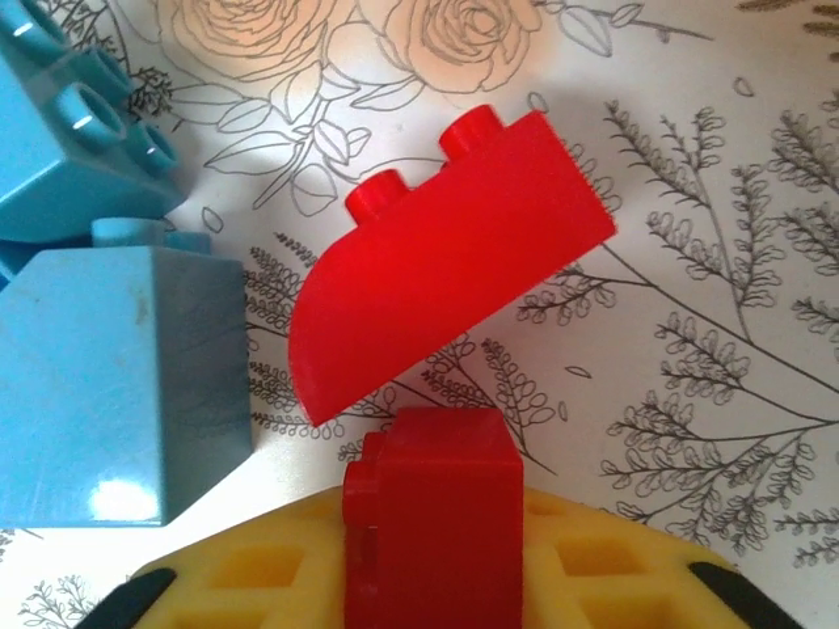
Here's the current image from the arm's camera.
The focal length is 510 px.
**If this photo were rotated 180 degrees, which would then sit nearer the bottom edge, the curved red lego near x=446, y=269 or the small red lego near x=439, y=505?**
The curved red lego.

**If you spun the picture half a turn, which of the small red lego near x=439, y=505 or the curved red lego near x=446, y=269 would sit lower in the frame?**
The curved red lego.

